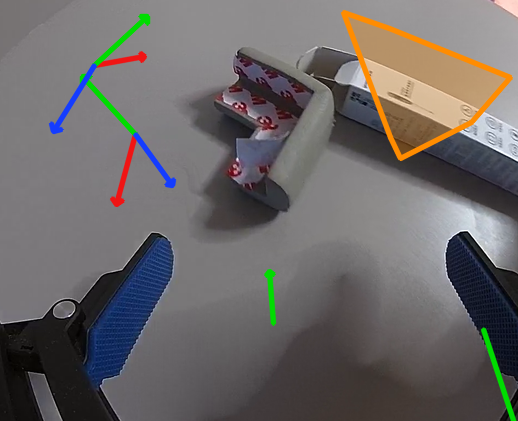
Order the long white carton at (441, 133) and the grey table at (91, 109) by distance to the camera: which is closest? long white carton
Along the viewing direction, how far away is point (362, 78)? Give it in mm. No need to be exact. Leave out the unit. 156
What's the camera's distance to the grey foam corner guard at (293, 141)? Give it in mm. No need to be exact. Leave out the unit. 136
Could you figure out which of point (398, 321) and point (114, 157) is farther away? point (114, 157)
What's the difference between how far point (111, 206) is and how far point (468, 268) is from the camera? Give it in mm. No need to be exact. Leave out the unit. 68
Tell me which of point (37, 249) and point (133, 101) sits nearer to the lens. point (37, 249)
